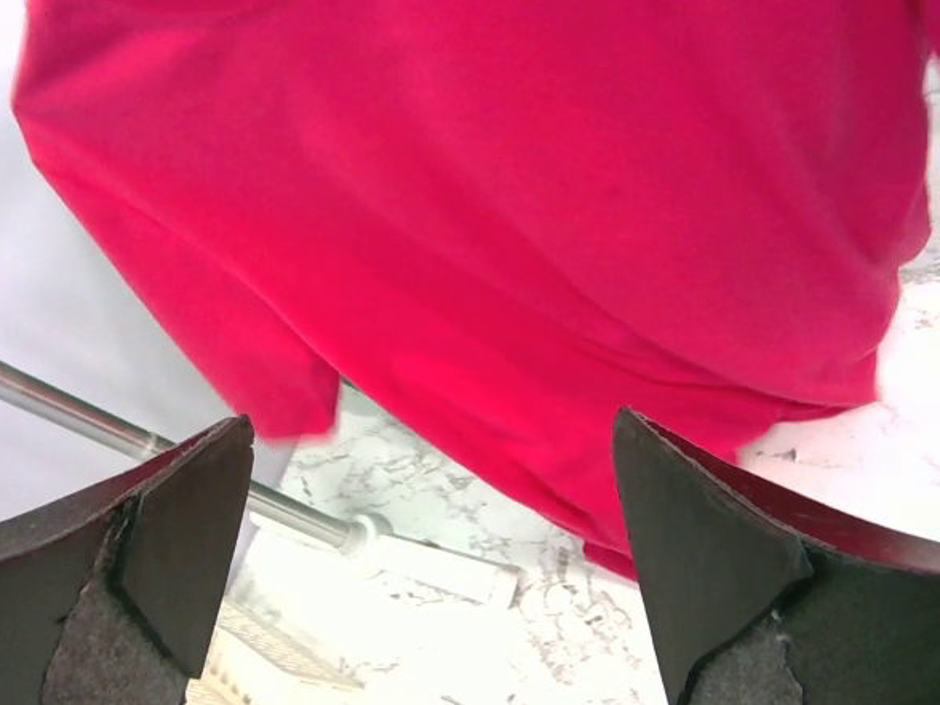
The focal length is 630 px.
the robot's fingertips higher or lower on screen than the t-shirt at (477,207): lower
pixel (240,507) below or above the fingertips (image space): below
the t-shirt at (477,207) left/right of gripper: right
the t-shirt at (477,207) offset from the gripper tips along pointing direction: 0.163 m
